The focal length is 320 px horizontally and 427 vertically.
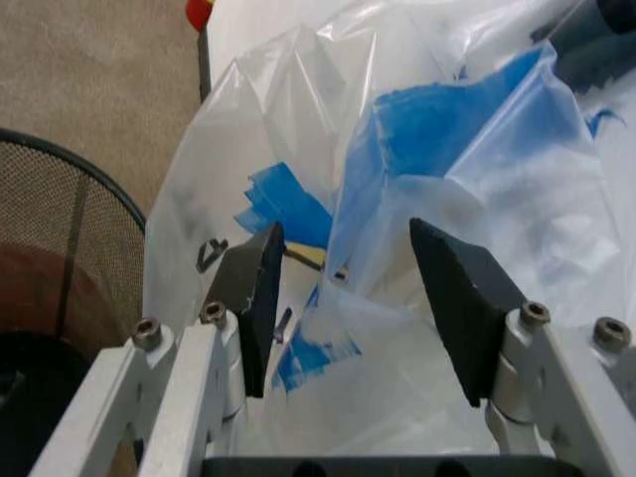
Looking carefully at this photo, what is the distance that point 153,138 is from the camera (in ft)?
2.290

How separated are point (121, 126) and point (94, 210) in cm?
41.8

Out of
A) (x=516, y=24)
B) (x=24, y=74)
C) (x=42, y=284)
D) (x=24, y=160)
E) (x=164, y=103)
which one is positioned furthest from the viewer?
(x=164, y=103)

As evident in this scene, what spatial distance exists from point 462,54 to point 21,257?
452 millimetres

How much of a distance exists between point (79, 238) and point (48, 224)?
29mm

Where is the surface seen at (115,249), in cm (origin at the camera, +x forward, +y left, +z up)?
(33.3, 20.7, -0.8)

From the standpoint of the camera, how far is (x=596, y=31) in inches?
7.18

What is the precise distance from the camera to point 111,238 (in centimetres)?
32.8

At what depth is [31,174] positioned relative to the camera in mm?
293

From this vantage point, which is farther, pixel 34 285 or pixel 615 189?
pixel 34 285

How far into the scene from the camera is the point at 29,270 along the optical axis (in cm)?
35.3

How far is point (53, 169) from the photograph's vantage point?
0.967 feet

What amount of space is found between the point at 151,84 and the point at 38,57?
0.207m

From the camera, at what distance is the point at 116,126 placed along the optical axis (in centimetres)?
65.3

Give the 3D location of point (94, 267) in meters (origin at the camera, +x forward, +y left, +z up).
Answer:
(0.347, 0.239, -0.023)

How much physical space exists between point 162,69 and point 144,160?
0.254 metres

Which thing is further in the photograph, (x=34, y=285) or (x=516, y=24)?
(x=34, y=285)

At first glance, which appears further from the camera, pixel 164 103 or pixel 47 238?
pixel 164 103

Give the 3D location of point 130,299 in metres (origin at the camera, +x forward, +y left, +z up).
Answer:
(0.354, 0.204, -0.050)

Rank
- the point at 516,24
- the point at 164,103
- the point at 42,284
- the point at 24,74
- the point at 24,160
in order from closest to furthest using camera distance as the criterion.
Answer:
the point at 516,24, the point at 24,160, the point at 42,284, the point at 24,74, the point at 164,103

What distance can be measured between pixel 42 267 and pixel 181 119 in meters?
0.486

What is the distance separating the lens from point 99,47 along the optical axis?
0.712m

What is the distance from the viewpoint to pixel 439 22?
26.1 cm
